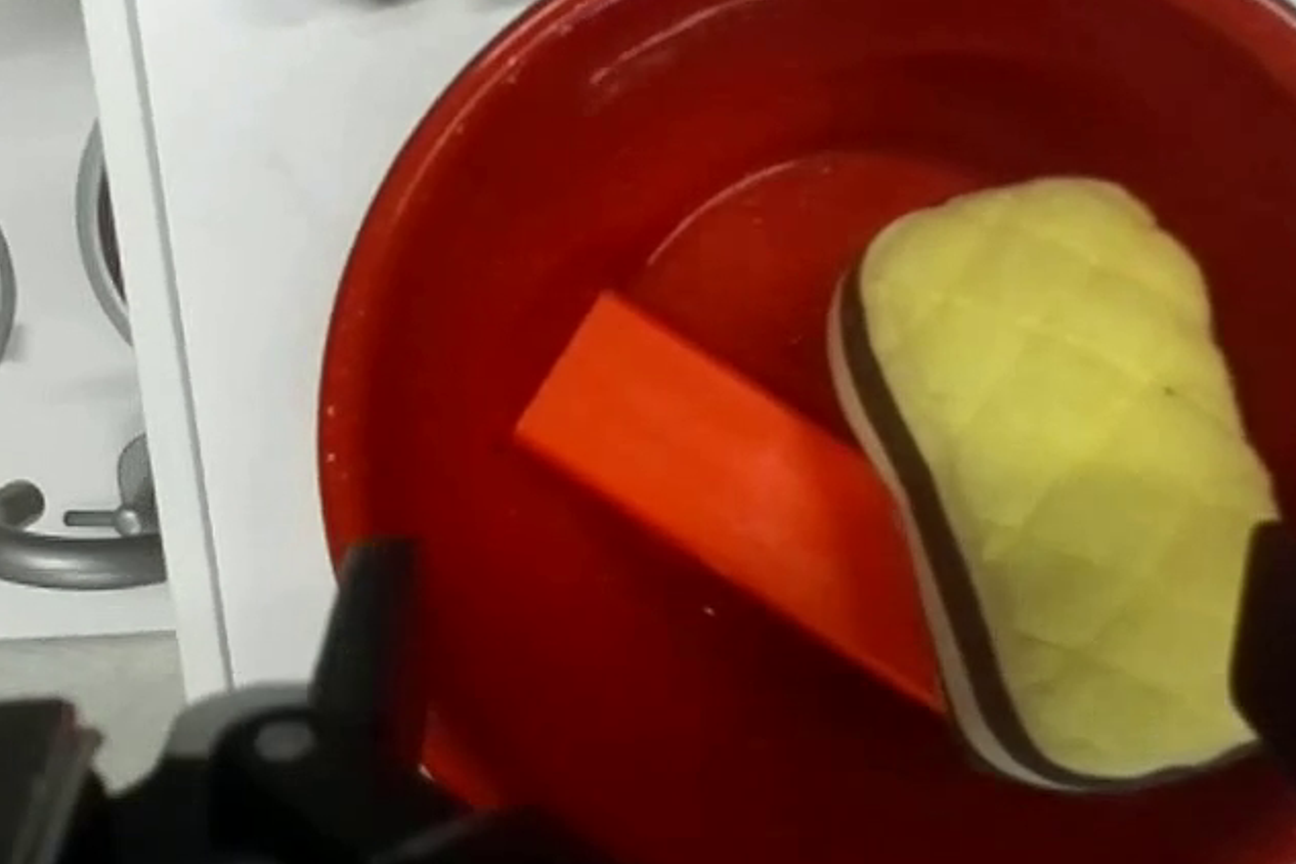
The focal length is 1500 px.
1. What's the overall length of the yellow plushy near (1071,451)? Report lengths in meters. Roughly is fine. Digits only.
0.08
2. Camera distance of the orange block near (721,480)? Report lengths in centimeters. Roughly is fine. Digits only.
24
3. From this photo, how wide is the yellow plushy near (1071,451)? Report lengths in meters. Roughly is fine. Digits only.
0.05
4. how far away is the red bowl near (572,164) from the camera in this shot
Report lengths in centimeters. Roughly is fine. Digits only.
24
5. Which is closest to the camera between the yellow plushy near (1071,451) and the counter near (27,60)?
yellow plushy
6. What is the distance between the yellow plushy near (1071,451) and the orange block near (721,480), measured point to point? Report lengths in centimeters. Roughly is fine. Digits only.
6
